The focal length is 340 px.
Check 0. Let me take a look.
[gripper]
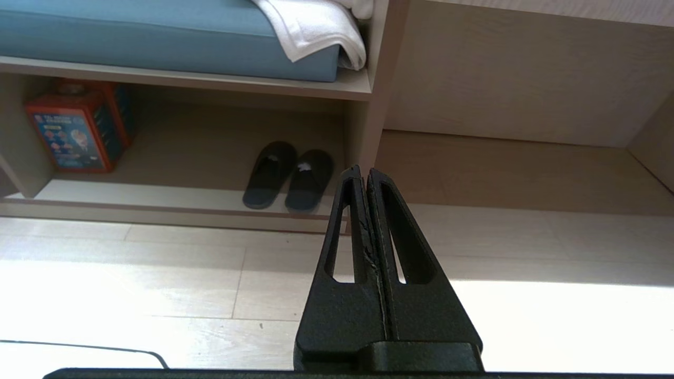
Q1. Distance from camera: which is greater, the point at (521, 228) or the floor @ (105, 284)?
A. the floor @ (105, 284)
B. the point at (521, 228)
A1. B

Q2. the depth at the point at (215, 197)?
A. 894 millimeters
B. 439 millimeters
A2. A

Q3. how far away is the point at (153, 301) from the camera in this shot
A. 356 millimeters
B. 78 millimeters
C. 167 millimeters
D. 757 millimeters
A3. D

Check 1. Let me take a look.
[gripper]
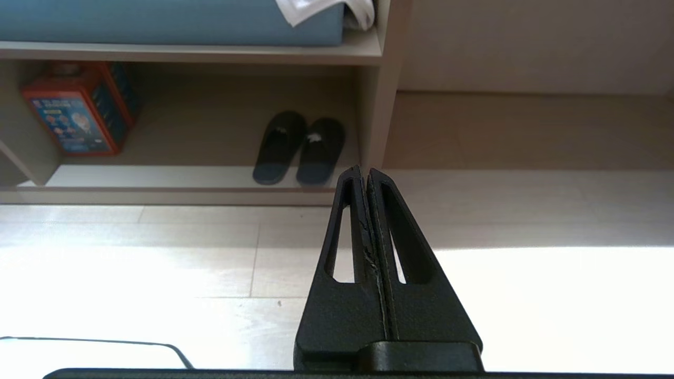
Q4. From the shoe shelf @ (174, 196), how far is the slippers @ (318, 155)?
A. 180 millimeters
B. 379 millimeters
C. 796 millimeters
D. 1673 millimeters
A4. B

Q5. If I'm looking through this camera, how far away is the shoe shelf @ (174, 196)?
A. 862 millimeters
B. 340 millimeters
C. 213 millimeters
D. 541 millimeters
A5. A

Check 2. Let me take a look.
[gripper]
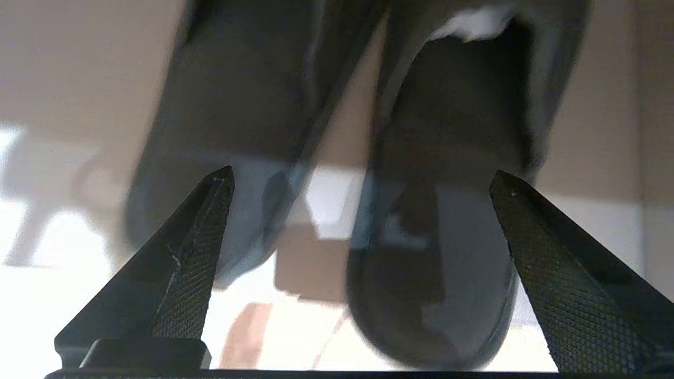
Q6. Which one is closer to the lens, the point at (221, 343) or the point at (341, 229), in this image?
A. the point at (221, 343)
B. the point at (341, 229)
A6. B

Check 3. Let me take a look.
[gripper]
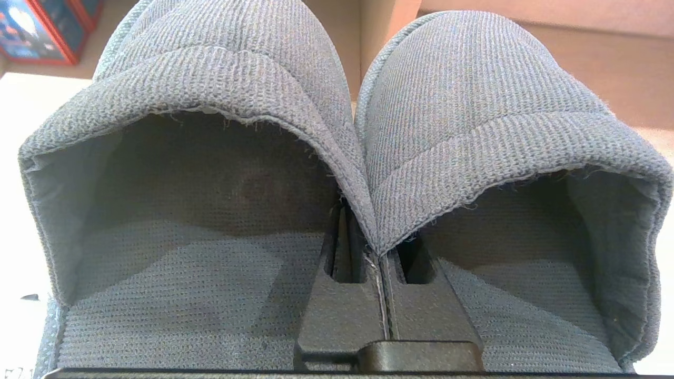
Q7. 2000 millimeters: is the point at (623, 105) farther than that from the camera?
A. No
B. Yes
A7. A

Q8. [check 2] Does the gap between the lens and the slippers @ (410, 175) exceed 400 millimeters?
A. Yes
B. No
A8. B

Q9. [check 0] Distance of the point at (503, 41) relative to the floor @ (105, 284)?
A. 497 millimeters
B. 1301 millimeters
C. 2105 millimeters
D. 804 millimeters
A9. B

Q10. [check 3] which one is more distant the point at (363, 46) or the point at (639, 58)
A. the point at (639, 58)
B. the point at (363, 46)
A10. A

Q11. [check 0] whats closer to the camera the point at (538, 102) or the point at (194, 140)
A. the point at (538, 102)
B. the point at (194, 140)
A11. B

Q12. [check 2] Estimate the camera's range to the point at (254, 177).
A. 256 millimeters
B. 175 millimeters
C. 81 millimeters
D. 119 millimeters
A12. B

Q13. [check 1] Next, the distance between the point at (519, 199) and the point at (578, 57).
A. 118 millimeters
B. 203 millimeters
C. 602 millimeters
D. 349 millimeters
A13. C

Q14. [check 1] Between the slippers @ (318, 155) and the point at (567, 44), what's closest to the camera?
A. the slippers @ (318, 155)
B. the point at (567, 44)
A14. A

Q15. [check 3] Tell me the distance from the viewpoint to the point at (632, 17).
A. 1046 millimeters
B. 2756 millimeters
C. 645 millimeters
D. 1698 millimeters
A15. A

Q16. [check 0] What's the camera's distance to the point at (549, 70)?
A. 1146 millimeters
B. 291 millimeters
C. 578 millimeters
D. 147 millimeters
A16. A

